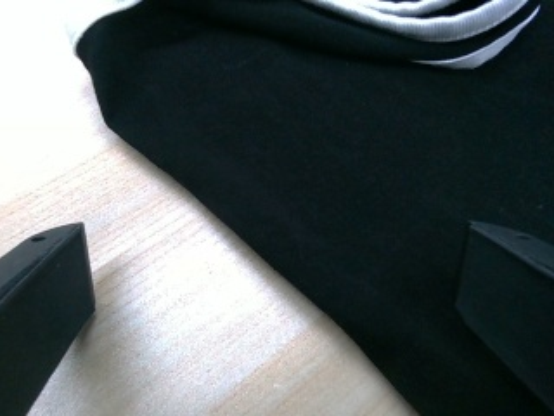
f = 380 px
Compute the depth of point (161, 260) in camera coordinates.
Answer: Point (161, 260) sits about 10.4 cm away.
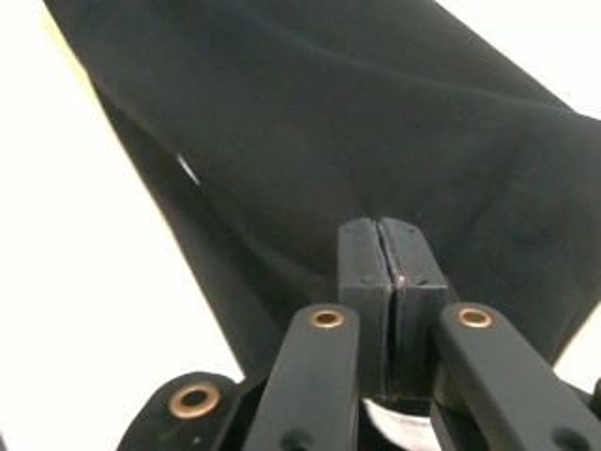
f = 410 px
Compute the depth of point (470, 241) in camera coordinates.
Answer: Point (470, 241) sits about 17.5 cm away.
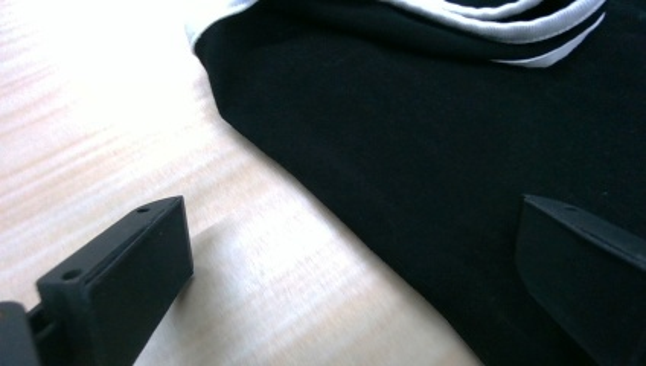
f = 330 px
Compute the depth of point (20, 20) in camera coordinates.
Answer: Point (20, 20) sits about 14.8 cm away.
